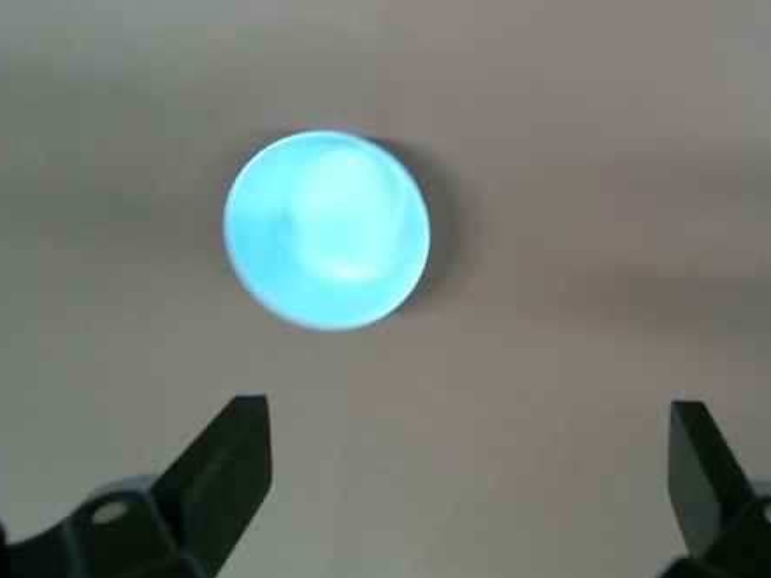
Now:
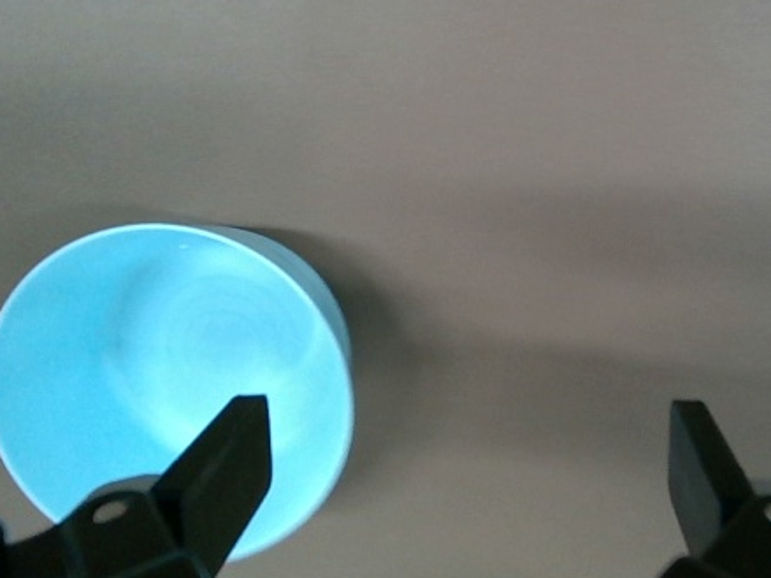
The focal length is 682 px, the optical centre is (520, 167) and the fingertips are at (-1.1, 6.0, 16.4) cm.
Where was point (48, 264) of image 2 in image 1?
[252, 163]
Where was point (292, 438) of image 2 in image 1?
[386, 266]
